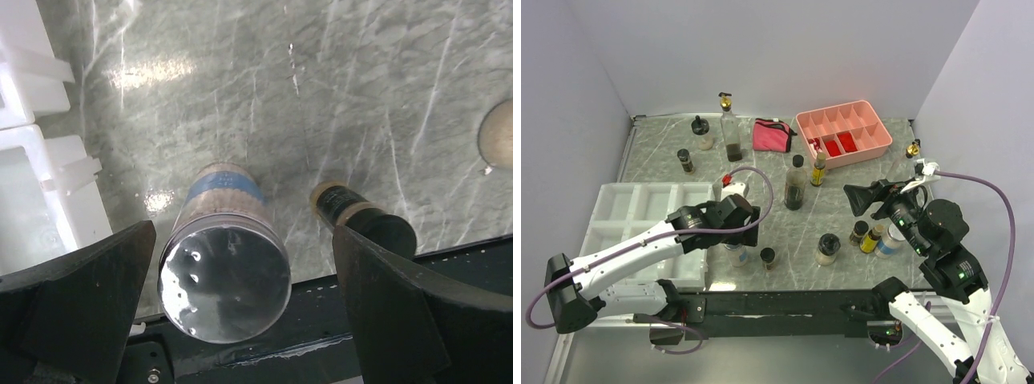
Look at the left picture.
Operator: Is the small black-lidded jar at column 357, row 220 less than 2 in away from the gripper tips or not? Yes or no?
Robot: no
